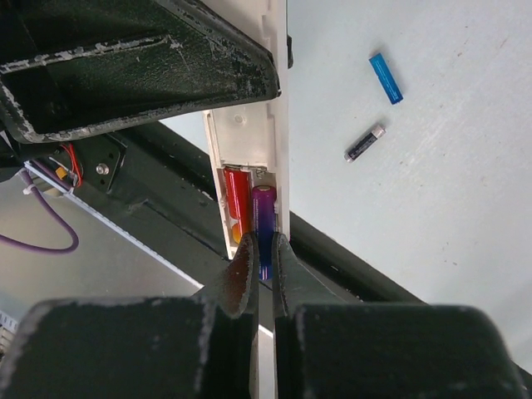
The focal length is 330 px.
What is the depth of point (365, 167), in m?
0.309
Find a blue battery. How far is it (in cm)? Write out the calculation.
Pixel: (377, 61)
Edges: (375, 56), (398, 102)
Size in pixels = sqrt((398 - 375)^2 + (102 - 56)^2) = 51 px
Real size: about 4.2 cm
Depth = focal length * real size / size in pixels = 330 * 4.2 / 51 = 27.2 cm
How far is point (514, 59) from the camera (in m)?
0.245
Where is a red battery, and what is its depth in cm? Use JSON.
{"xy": [237, 179], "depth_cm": 13.3}
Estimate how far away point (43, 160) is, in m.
0.418
